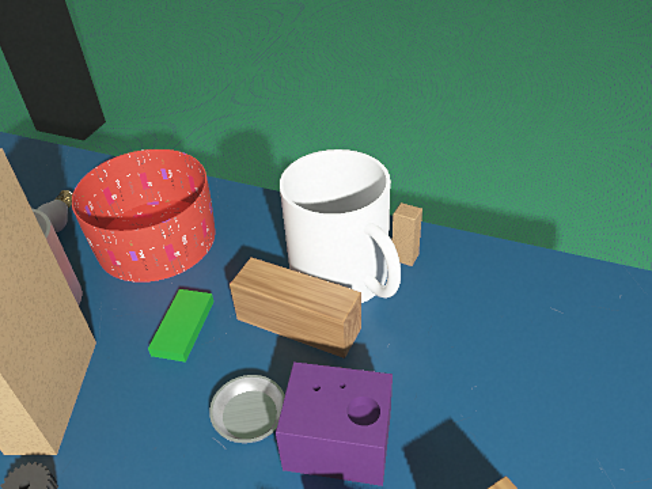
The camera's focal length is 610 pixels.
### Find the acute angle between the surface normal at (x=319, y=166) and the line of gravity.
about 90°

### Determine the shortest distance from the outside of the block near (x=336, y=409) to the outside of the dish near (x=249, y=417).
about 0.5 centimetres

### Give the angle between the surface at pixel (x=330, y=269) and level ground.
about 90°

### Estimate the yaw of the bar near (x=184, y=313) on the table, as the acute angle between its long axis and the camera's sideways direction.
about 78°

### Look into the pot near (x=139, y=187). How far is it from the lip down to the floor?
about 6.2 centimetres

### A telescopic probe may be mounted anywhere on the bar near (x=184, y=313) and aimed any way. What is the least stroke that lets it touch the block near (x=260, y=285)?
about 2.8 centimetres

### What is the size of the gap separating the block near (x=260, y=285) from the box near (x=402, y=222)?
about 8.4 centimetres

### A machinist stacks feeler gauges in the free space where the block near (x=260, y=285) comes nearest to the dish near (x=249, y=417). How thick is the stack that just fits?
about 4.7 centimetres

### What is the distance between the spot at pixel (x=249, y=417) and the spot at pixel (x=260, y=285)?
about 10.1 centimetres

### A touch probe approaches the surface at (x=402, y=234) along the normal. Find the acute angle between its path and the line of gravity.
about 90°

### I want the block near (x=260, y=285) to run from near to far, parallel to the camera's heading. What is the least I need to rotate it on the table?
about 62°

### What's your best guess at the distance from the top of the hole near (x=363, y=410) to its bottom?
about 1.0 centimetres

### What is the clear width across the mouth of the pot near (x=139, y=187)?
about 12.1 centimetres

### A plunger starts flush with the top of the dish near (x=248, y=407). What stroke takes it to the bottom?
about 0.9 centimetres

